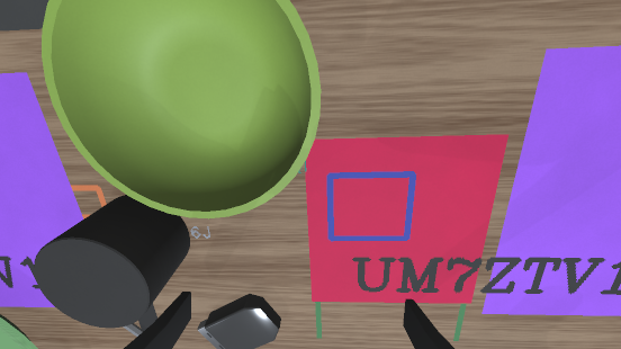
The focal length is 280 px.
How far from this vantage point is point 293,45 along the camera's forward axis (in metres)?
0.089

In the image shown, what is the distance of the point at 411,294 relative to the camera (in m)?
0.150

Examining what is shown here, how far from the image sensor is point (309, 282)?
15.1 centimetres

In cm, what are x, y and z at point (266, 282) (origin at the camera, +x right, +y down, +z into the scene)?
(-2.4, 5.8, 15.3)

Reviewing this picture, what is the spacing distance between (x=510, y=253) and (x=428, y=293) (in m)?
0.044

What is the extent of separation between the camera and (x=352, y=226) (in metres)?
0.137

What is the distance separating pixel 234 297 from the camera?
158mm

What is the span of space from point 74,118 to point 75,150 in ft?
0.143

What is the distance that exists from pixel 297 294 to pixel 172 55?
129 millimetres

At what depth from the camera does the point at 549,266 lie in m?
0.139

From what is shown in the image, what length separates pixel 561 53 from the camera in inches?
4.08

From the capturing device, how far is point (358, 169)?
0.125m

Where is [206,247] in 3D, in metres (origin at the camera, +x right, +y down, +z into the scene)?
(-0.054, 0.038, 0.146)

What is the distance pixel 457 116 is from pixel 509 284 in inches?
3.72

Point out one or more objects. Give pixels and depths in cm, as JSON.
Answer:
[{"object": "bowl", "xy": [182, 83], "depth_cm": 11.1}, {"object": "plug", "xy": [241, 325], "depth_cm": 15.1}, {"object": "cylinder", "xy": [113, 262], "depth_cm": 10.6}]
